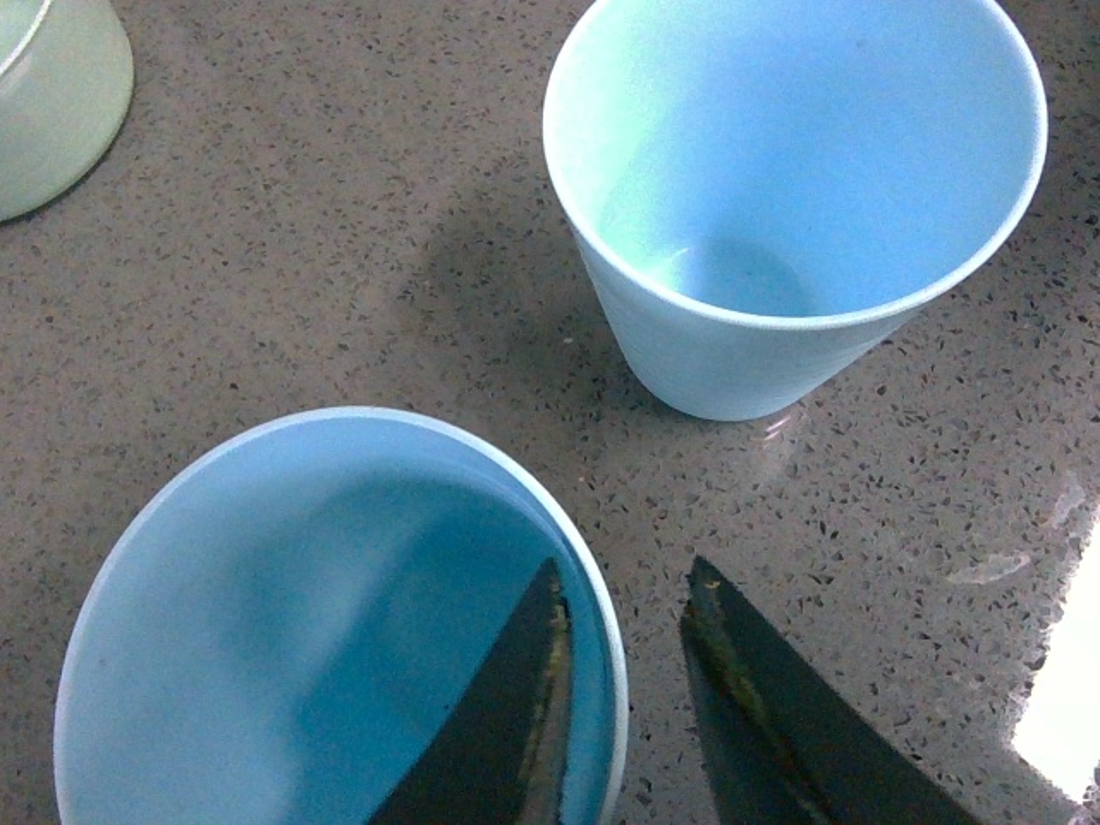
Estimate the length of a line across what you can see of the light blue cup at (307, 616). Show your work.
True span ≈ 7.0 cm
Edge pixels: (79, 616), (614, 616)
Span in the image = 614 - 79 = 535 px
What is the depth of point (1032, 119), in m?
0.100
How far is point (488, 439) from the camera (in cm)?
18.4
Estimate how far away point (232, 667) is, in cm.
11.8
